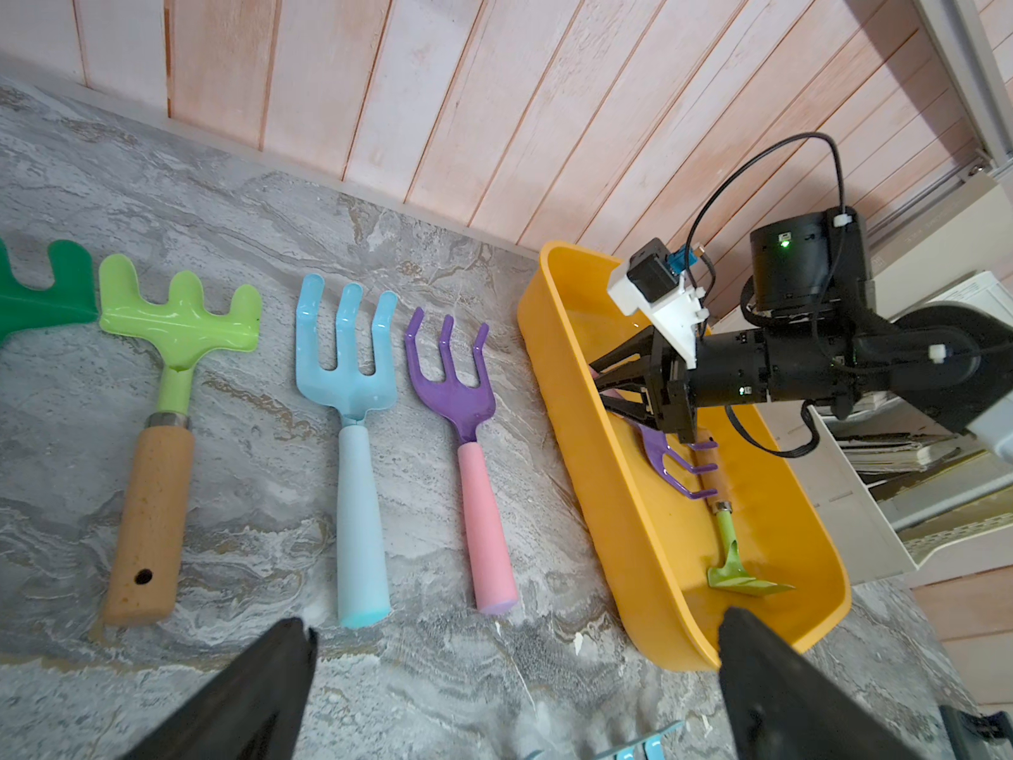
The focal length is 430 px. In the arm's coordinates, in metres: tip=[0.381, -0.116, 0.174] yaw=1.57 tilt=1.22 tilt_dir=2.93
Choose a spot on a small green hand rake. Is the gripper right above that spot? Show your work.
Small green hand rake: pixel (179, 325)
Where the gripper would land: (342, 703)
Error right in the image ≈ -0.134 m
Error up in the image ≈ 0.156 m
Image right, in the arm's axes = (cos(yaw), sin(yaw)) = (cos(1.57), sin(1.57)) = (0.001, 1.000)
Image up, in the arm's axes = (-sin(yaw), cos(yaw)) = (-1.000, 0.001)
Move = error right × image right + error up × image up = -0.134 × (0.001, 1.000) + 0.156 × (-1.000, 0.001) = (-0.156, -0.134) m
New position = tip + move = (0.381, -0.116) + (-0.156, -0.134) = (0.225, -0.250) m
Length of the move = √((-0.156)² + (-0.134)²) = 0.206 m
Lined up (within 0.02 m)? 0.206 ≥ 0.02, so no
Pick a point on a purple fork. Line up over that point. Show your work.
Purple fork: pixel (458, 402)
Where the gripper would land: (342, 703)
Error right in the image ≈ 0.038 m
Error up in the image ≈ 0.177 m
Image right, in the arm's axes = (cos(yaw), sin(yaw)) = (cos(1.57), sin(1.57)) = (0.001, 1.000)
Image up, in the arm's axes = (-sin(yaw), cos(yaw)) = (-1.000, 0.001)
Move = error right × image right + error up × image up = 0.038 × (0.001, 1.000) + 0.177 × (-1.000, 0.001) = (-0.177, 0.038) m
New position = tip + move = (0.381, -0.116) + (-0.177, 0.038) = (0.204, -0.078) m
Length of the move = √((-0.177)² + 0.038²) = 0.181 m
Lined up before the move (within 0.02 m)? 0.181 ≥ 0.02, so no
